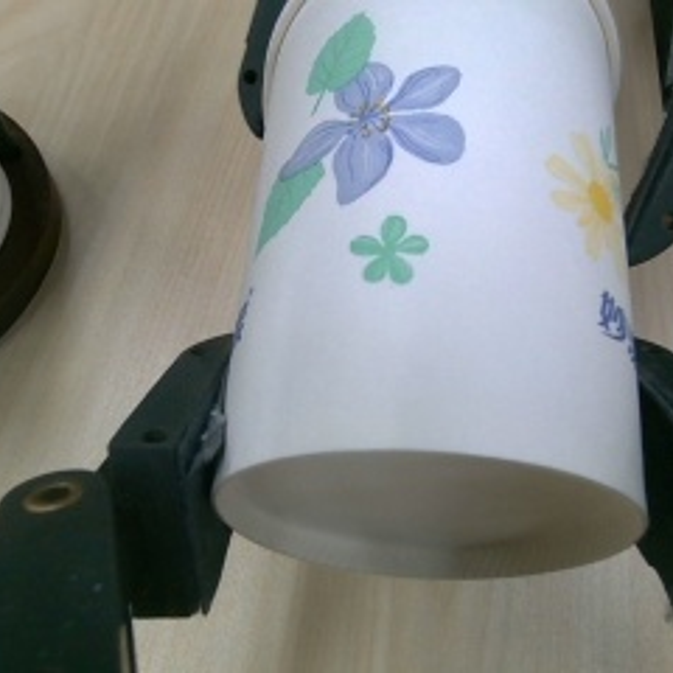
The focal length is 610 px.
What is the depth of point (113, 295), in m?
0.176
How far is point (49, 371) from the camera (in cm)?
16.3
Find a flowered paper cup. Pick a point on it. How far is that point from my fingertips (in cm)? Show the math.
Where the fingertips would meet: pixel (414, 377), depth ≈ 11.4 cm
Flowered paper cup: pixel (441, 281), depth ≈ 6.2 cm
Ahead = object depth − fingertip depth = 6.2 − 11.4 = -5.2 cm
Right of the fingertips ≈ -0.2 cm
Down from the fingertips ≈ -1.3 cm
Distance = √(ahead² + right² + down²) = √((-5.2)² + (-0.2)² + (-1.3)²) = 5.4 cm
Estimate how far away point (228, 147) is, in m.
0.209
